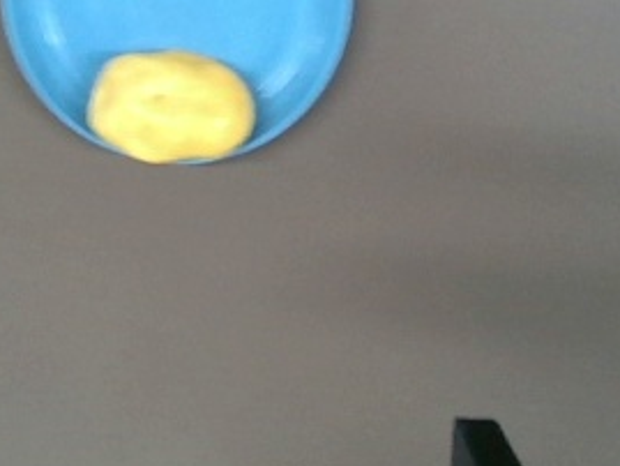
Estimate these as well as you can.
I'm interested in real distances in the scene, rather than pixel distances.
**Give an estimate of the distance between the point at (342, 358) and the point at (116, 160). Round it. Say it as you would aloud.**
Twenty centimetres.

**How far back from the lens is the point at (116, 160)? Round it. Say it as you would aloud.**
Fifty-five centimetres.

**In this picture, how far from the camera is the point at (342, 358)? Round it. Say it as you would aloud.**
Sixty-one centimetres.

**What's the distance to the point at (270, 238) from the camera position? Round it. Say it as you would aloud.**
Fifty-eight centimetres.

**camera to the point at (233, 351) distance pls
Round it. Say it as you would aloud.**
Sixty centimetres.

**What distance separates the point at (252, 227) from the camera? Round it. Say it as you would aloud.**
Fifty-seven centimetres.

**Tell me how far into the scene the point at (130, 139) sits, measured from the camera. Round it. Say it as you would aloud.**
Fifty centimetres.

